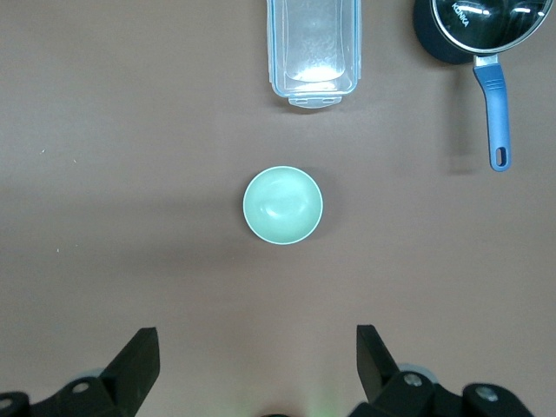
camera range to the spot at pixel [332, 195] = 60.9 centimetres
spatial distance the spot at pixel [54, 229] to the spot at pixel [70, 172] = 11.6 centimetres
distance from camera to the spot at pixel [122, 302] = 65.1 centimetres
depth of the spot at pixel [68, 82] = 58.1 centimetres
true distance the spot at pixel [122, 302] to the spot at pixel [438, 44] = 71.8 centimetres
